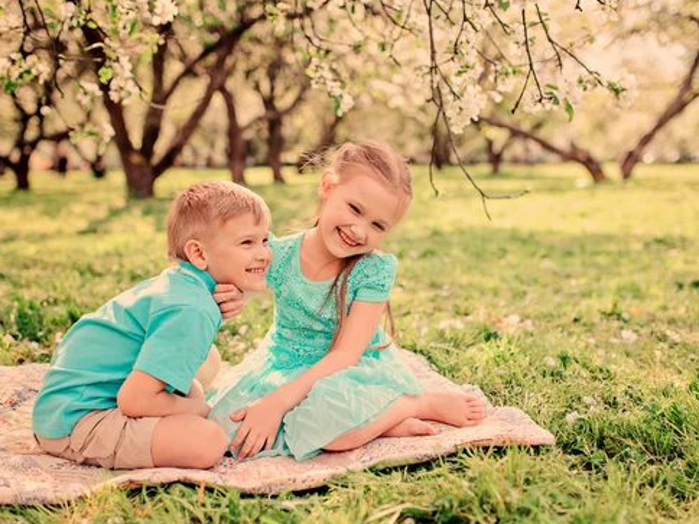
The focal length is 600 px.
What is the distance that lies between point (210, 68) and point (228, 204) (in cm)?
1091

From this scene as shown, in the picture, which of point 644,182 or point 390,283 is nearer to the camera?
point 390,283

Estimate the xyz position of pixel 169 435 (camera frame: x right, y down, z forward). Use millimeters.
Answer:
(-717, 691, 2387)

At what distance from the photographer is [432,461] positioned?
247 cm

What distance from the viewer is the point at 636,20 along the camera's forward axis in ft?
53.9

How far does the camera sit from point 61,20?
372 cm

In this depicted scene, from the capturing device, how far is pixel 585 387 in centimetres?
326

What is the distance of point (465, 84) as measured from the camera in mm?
3610

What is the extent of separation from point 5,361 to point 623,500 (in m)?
3.36

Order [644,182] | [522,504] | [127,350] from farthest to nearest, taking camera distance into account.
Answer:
1. [644,182]
2. [127,350]
3. [522,504]

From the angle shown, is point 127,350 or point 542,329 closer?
point 127,350

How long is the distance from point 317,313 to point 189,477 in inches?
41.0

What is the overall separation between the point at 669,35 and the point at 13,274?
16.7m

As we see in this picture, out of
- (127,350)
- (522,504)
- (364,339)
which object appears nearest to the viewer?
(522,504)

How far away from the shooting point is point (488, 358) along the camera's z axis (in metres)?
3.69

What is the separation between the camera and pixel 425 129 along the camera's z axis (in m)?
33.9

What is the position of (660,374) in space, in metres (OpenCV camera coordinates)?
(1.78, 0.65, 3.42)

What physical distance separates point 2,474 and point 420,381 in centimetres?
198

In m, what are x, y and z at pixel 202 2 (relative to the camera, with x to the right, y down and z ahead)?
(-1.67, -2.96, 6.89)

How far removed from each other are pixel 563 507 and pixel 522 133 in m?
17.4

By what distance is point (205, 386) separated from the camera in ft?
10.5

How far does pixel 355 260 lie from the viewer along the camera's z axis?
9.82 feet

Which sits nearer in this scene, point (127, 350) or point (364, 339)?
point (127, 350)
